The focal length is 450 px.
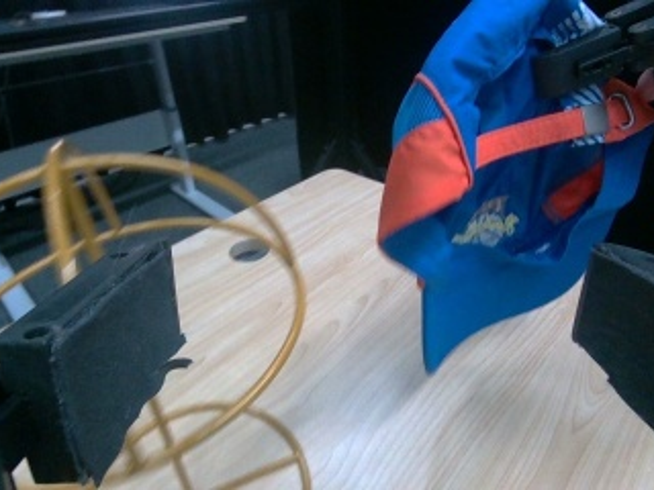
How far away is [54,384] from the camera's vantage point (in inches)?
2.33

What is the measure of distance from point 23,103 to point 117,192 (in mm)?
536

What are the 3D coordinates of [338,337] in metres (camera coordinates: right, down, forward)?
(0.011, 0.090, 0.429)

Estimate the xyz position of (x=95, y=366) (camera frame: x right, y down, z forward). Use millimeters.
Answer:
(-35, 18, 67)

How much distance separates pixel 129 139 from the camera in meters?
1.707

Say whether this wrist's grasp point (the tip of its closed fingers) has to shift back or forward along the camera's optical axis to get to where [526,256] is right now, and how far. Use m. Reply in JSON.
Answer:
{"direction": "forward", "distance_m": 0.172}

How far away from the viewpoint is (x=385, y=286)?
1.605 feet

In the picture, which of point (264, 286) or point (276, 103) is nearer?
point (264, 286)

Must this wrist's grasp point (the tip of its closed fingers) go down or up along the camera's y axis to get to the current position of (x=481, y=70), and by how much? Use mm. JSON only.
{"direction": "up", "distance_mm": 90}

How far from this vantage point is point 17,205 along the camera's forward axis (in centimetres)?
192.8

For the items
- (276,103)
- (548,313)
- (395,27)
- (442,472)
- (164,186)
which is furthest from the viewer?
(276,103)

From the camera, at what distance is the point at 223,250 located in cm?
56.2

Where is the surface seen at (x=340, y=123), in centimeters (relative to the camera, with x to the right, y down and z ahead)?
(4.9, -43.8, 160.0)

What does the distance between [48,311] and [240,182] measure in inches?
79.83

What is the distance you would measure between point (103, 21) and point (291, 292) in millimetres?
911

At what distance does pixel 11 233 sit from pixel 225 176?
34.68 inches

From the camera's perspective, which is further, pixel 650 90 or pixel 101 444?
pixel 650 90

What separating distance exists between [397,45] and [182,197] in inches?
43.42

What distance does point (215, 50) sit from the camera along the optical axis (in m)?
2.262

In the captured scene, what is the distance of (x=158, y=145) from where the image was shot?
180.1 cm

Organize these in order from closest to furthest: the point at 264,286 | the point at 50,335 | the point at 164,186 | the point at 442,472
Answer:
the point at 50,335 < the point at 442,472 < the point at 264,286 < the point at 164,186

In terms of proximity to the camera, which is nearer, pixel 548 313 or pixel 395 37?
pixel 548 313

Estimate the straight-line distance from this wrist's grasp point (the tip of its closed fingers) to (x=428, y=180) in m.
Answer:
0.115

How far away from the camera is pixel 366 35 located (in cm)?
144.9

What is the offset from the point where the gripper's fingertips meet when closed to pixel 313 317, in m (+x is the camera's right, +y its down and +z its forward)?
(-0.025, 0.066, 0.340)

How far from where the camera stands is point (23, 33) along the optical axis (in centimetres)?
93.1

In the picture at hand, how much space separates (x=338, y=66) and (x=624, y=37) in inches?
53.55
